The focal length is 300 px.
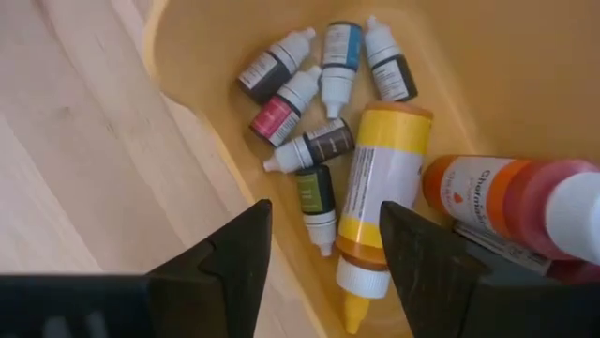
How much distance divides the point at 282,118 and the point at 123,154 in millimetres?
95

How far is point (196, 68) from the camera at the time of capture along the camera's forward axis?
0.388 ft

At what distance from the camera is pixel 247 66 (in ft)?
0.51

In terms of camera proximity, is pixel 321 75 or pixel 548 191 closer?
pixel 548 191

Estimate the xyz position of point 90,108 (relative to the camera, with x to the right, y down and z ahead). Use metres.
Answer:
(-0.118, -0.033, 0.171)

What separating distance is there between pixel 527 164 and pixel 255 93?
0.388 ft

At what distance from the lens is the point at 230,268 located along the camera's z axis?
0.211 ft

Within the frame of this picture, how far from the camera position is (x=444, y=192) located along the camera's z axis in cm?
14.4

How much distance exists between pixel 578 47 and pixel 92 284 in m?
0.15

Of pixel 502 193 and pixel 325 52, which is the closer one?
pixel 502 193

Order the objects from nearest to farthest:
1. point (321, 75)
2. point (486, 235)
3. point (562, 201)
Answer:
1. point (562, 201)
2. point (486, 235)
3. point (321, 75)

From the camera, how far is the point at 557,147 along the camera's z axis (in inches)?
5.15

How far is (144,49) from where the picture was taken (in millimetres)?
95

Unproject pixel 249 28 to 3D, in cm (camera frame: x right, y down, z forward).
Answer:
(-2.2, -6.1, 13.5)

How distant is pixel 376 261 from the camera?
14.2 cm

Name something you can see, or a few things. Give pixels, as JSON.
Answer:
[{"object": "yellow bottle", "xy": [381, 196]}]

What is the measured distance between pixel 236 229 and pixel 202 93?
67 mm

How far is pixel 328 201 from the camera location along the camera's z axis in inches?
6.25
